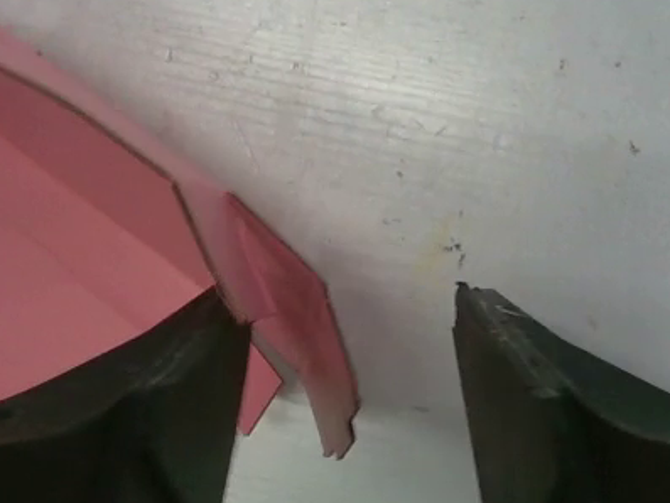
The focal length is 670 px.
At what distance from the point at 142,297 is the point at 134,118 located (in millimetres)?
59

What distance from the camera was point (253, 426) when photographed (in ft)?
0.710

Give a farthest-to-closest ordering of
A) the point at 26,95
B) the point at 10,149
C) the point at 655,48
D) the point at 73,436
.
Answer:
the point at 10,149 > the point at 26,95 > the point at 655,48 > the point at 73,436

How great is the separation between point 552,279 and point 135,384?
0.142m

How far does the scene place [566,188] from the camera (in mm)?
195

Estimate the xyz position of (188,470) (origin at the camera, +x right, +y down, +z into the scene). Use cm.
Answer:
(-2.2, 3.3, 10.5)

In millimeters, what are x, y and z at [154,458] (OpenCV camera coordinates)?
(-23, 26, 89)

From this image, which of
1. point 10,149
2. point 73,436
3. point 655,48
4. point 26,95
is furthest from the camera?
point 10,149

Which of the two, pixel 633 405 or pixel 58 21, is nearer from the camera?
pixel 633 405

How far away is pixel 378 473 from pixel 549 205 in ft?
0.318

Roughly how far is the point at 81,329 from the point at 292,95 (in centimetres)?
10.6

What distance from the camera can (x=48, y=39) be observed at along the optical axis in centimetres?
22.5

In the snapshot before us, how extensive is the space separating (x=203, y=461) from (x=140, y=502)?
0.103 feet

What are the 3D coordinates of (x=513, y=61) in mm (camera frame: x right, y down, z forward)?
(54, -58, 196)

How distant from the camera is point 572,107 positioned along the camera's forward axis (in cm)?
19.3

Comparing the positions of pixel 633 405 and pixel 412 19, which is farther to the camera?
pixel 412 19

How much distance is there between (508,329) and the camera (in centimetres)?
11.0

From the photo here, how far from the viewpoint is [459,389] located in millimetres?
205

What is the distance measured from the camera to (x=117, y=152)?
0.205m

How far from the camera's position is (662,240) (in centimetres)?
19.1

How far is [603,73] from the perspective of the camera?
191 mm

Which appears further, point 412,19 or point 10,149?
point 10,149

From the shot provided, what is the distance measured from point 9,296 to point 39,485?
0.196 m
